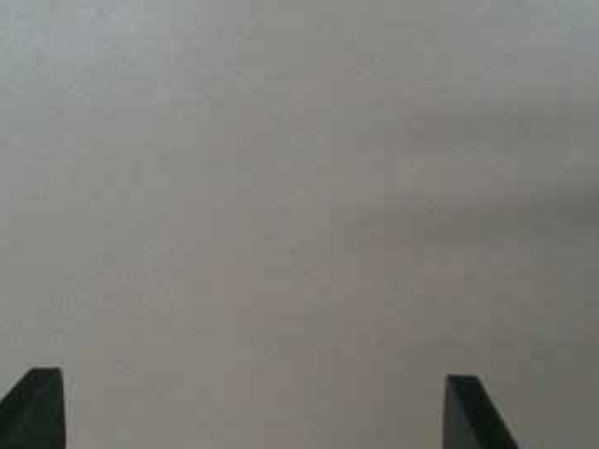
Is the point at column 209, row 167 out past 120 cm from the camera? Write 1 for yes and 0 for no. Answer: 0
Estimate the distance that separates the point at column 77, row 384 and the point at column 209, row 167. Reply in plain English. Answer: Somewhere around 24.6 cm.
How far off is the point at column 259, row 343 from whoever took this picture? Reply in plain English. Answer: Close to 61.6 cm.
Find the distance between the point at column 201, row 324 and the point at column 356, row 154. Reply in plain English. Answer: Somewhere around 21.4 cm.
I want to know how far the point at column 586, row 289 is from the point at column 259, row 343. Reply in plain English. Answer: It's about 30.7 cm.
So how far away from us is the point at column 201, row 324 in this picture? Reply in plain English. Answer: Somewhere near 61.1 cm.
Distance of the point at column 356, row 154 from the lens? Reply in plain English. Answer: Around 57.4 cm.
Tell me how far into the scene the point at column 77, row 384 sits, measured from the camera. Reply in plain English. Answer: Roughly 62.6 cm.
